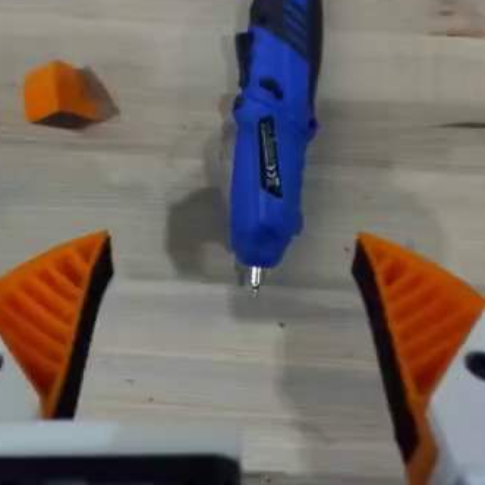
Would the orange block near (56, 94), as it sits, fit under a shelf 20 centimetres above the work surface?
Yep

